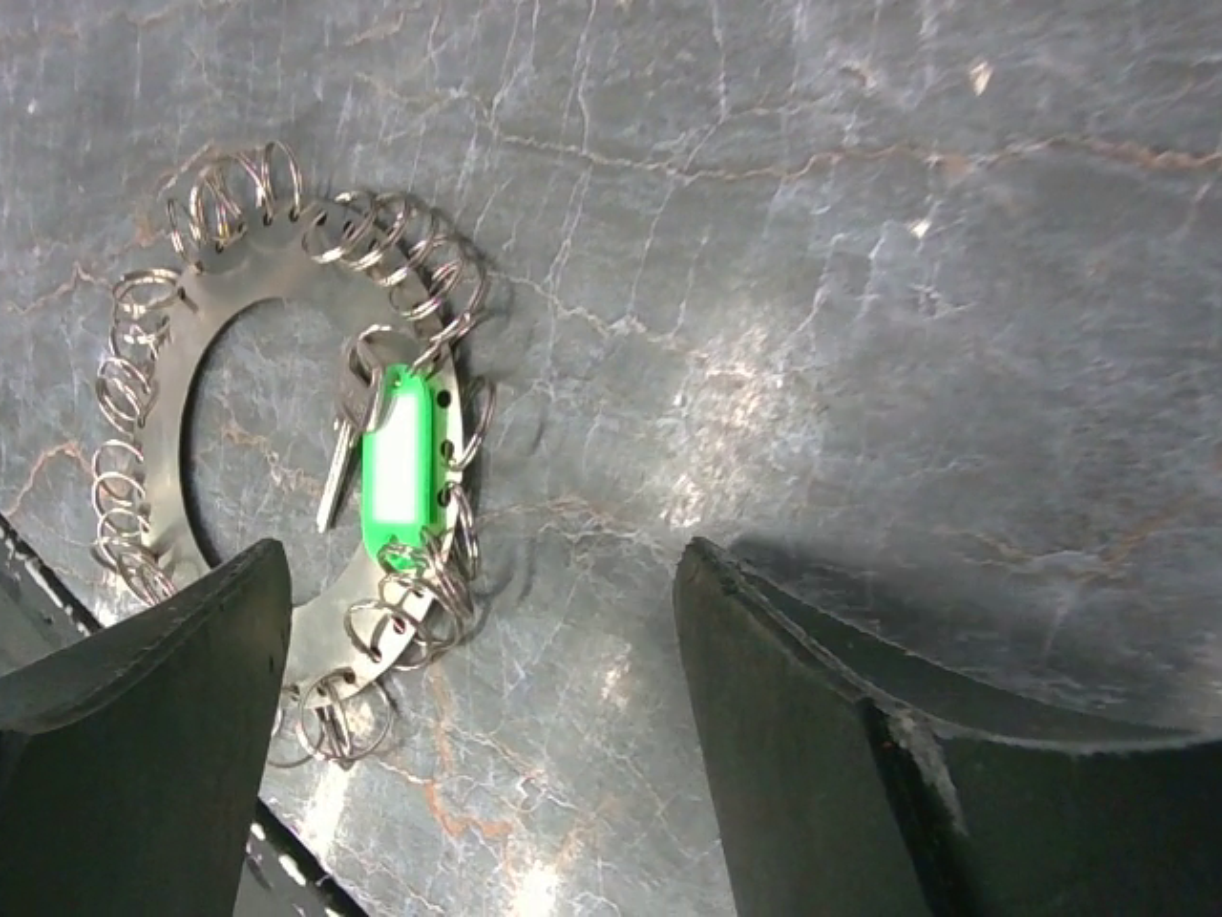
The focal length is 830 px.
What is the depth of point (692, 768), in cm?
15.8
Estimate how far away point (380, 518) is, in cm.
19.7
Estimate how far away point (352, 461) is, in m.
0.216
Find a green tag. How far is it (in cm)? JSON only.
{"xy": [396, 449], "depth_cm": 19.5}
